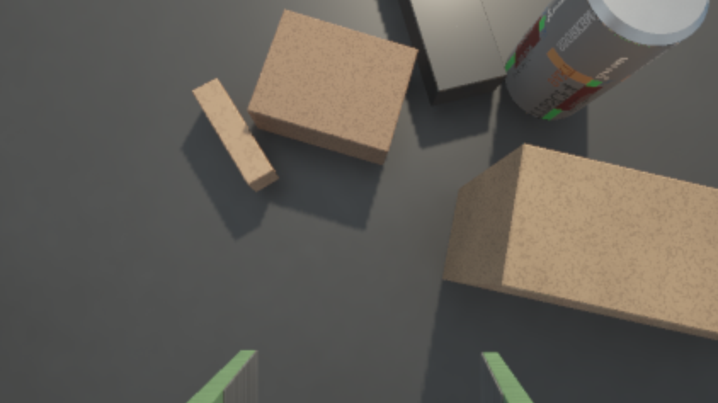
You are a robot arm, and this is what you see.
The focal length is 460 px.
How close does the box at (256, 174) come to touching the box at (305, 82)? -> About 0.005 metres
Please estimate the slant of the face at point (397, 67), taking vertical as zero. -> About 90 degrees
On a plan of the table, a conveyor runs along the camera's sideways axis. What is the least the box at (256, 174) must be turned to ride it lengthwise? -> About 58 degrees
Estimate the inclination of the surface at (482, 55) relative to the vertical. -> About 90 degrees
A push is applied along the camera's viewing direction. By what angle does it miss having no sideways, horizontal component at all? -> About 8 degrees
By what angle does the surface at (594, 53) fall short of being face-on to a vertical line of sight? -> About 90 degrees
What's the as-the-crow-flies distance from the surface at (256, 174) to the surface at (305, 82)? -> About 0.065 metres
